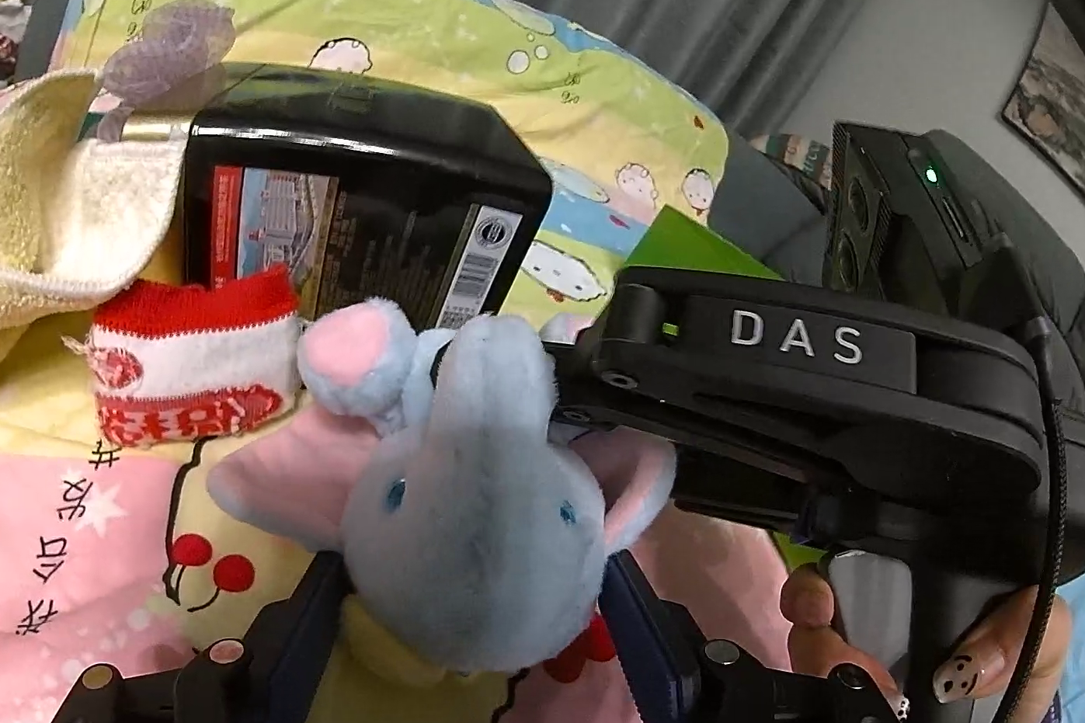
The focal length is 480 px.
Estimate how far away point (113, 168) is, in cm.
9.6
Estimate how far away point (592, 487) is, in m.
0.104
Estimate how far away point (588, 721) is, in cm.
12.7
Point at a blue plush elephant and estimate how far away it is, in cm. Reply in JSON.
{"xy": [473, 507], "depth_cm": 9.1}
